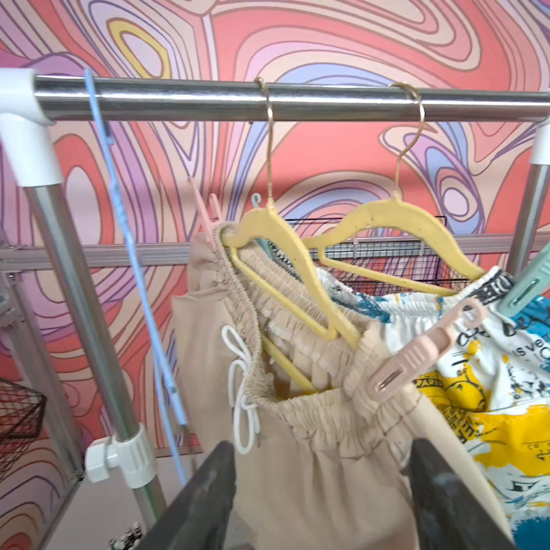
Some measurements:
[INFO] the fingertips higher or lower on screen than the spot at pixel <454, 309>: lower
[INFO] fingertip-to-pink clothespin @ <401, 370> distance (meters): 0.079
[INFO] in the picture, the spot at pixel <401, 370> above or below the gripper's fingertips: above
